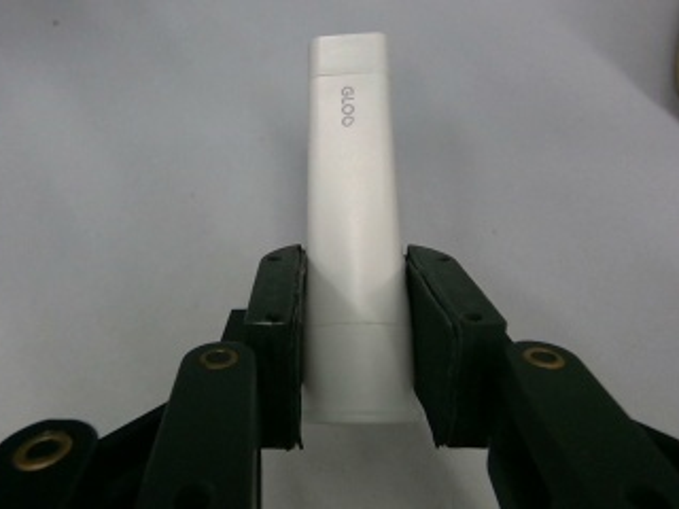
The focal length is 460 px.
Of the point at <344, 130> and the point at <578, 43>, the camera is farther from the point at <578, 43>.
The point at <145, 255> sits 0.139 m from the camera.
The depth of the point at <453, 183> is 0.148 m.
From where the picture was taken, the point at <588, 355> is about 0.129 m away.
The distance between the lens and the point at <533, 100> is 0.159 m.
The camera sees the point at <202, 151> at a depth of 0.153 m.
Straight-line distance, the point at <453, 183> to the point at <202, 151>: 0.083 m.
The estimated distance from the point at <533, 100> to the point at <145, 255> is 0.138 m.
